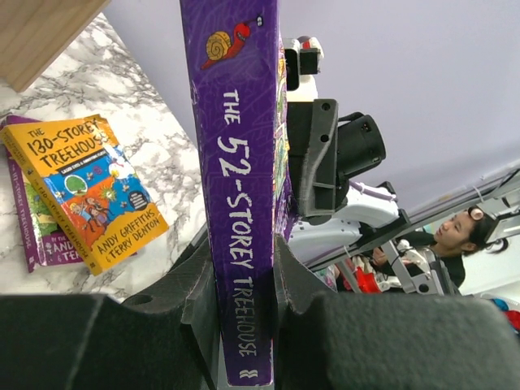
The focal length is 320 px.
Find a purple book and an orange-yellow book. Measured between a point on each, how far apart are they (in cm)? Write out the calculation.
Purple book: at (231, 36), depth ≈ 6.9 cm
Orange-yellow book: at (73, 162), depth ≈ 40.3 cm
Difference in the image plane ≈ 23.5 cm
Depth difference = 40.3 - 6.9 = 33.4 cm
Total distance = sqrt(difference in the image plane^2 + depth difference^2) = sqrt(23.5^2 + 33.4^2) = 40.8 cm
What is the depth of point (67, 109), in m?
0.496
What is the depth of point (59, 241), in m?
0.365
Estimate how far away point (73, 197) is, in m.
0.382
